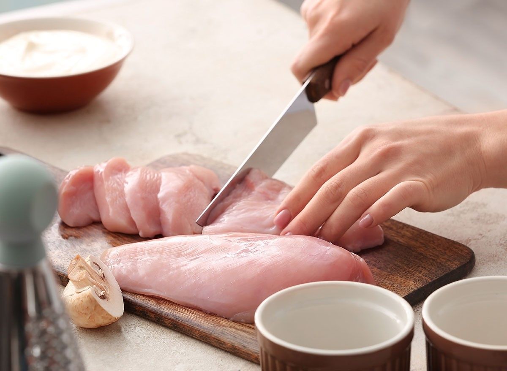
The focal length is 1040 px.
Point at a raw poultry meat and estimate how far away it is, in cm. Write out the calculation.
Position in the image: (230, 269)
Endpoints: (112, 272), (365, 265)
Apparent size = sqrt((365 - 112)^2 + (272 - 265)^2) = 253 px
Physical size ≈ 16.7 cm
Depth = focal length * physical size / apparent size = 1040 * 16.7 / 253 = 68.6 cm
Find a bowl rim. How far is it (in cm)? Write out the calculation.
Position in the image: (337, 352)
Endpoints: (255, 320), (413, 320)
Apparent size = 413 - 255 = 158 px
Physical size ≈ 8.4 cm
Depth = focal length * physical size / apparent size = 1040 * 8.4 / 158 = 55.3 cm
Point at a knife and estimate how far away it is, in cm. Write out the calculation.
Position in the image: (281, 134)
Endpoints: (203, 225), (339, 56)
Apparent size = sqrt((339 - 203)^2 + (225 - 56)^2) = 217 px
Physical size ≈ 17.3 cm
Depth = focal length * physical size / apparent size = 1040 * 17.3 / 217 = 82.9 cm
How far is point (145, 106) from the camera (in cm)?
104.3
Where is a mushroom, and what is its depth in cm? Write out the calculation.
Position in the image: (91, 293)
Endpoints: (79, 255), (101, 325)
Apparent size = sqrt((101 - 79)^2 + (325 - 255)^2) = 73 px
Physical size ≈ 4.7 cm
Depth = focal length * physical size / apparent size = 1040 * 4.7 / 73 = 67.0 cm
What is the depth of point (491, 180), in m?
0.739
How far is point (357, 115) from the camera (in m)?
1.015
